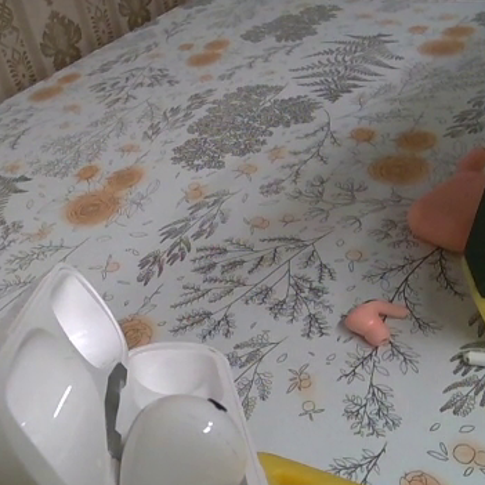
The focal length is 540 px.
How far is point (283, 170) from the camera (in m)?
0.395
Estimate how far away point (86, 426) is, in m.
0.066
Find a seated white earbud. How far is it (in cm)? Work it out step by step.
Position in the image: (183, 467)
Endpoints: (120, 471), (245, 471)
Apparent span = 245 − 120 = 125 px
True span ≈ 1.5 cm
Distance = focal length × true span / apparent span = 540 × 1.5 / 125 = 6.5 cm
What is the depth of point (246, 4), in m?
0.715
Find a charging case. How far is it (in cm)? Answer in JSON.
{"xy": [40, 412], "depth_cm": 6.0}
